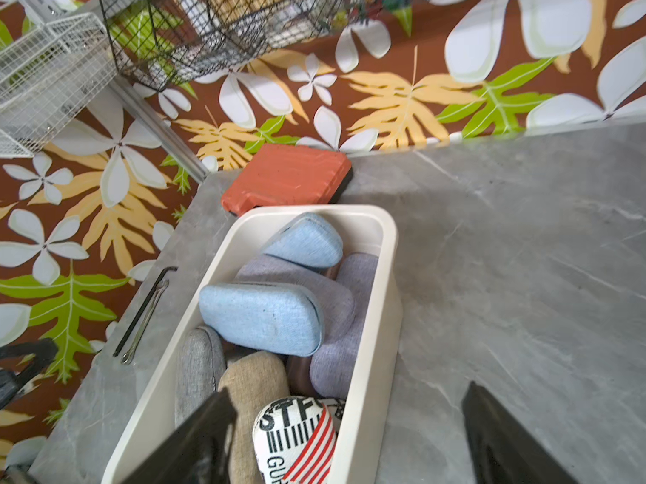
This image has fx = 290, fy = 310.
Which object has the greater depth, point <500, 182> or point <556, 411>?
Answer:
point <500, 182>
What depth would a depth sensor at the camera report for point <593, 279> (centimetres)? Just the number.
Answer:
33.3
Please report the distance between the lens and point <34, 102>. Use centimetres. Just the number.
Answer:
49.6
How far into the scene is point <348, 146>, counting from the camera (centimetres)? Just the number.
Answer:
67.7
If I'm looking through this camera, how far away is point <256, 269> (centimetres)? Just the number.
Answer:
34.5
